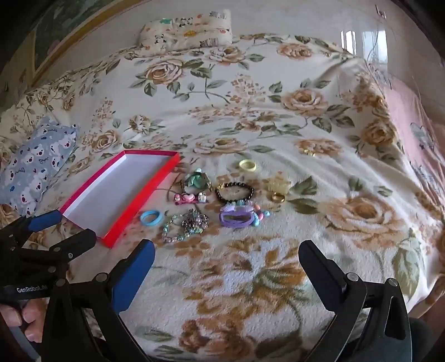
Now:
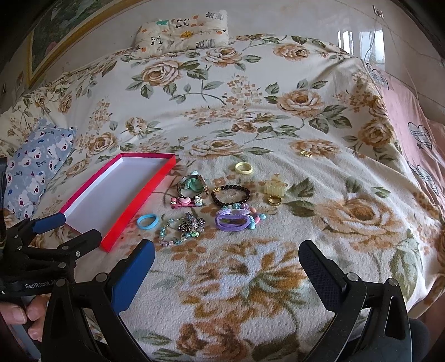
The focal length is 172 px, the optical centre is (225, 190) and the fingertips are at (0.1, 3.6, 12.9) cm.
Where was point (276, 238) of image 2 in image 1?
[279, 234]
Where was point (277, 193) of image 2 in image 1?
[280, 190]
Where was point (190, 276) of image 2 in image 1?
[193, 272]
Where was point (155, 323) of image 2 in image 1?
[157, 320]
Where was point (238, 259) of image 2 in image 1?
[242, 255]
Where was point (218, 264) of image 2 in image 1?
[222, 260]
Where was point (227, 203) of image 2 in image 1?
[231, 200]
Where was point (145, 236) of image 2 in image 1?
[148, 233]
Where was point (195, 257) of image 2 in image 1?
[199, 254]
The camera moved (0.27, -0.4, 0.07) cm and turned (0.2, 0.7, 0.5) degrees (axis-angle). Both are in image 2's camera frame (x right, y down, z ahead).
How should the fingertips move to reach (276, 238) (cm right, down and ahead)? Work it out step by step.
Same point in image 1: (279, 234)
Lens distortion: small
Corrected for the turn = (279, 234) rotated by (-0.2, -0.7, -0.5) degrees = (277, 234)
Disparity in y = 234 - 238 = -4 px, too small to triangulate
Depth by eye ≈ 21.1 cm
Right of the camera ≈ 6.5 cm
Down from the camera ≈ 6.2 cm
From the fingertips = (right, down, depth) - fingertips = (6.5, 6.2, 21.1) - (0.1, 3.6, 12.9) = (6.4, 2.6, 8.2) cm
Between the fingers? no
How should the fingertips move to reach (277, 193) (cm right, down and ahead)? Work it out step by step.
Same point in image 1: (280, 190)
Lens distortion: small
Corrected for the turn = (280, 190) rotated by (-0.2, -0.7, -0.5) degrees = (278, 190)
Disparity in y = 190 - 193 = -3 px, too small to triangulate
Depth by eye ≈ 27.6 cm
Right of the camera ≈ 8.5 cm
Down from the camera ≈ 0.4 cm
From the fingertips = (right, down, depth) - fingertips = (8.5, 0.4, 27.6) - (0.1, 3.6, 12.9) = (8.4, -3.2, 14.7) cm
Between the fingers? no
